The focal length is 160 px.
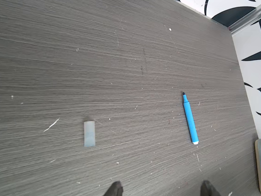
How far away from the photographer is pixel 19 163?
221mm

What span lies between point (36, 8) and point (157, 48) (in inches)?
9.53

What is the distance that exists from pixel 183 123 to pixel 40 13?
0.336 m

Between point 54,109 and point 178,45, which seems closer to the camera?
point 54,109

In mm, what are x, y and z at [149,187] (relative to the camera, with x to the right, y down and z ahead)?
(37, 156, 284)

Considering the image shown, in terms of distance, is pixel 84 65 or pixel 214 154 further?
pixel 214 154

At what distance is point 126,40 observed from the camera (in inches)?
13.75

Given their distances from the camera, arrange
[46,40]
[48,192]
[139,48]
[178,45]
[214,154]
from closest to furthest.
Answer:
[48,192] → [46,40] → [139,48] → [214,154] → [178,45]

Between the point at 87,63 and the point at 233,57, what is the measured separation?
591 mm

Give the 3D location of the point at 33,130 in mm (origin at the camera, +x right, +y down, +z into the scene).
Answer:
(-126, 41, 237)

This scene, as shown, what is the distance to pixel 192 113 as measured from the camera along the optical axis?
15.26 inches

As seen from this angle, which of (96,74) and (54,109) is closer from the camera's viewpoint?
(54,109)

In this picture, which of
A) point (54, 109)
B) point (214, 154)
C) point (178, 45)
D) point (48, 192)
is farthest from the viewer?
point (178, 45)

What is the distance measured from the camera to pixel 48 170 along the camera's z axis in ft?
0.757

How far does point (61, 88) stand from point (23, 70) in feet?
0.164

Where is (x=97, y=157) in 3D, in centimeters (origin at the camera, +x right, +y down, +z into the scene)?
(-5.0, 8.9, 26.0)

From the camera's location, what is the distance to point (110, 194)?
81 millimetres

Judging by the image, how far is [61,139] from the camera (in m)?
0.246

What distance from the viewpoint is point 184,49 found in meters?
0.442

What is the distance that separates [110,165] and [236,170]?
395mm

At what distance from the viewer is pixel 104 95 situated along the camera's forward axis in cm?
29.4

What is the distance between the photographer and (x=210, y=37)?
53.6 centimetres
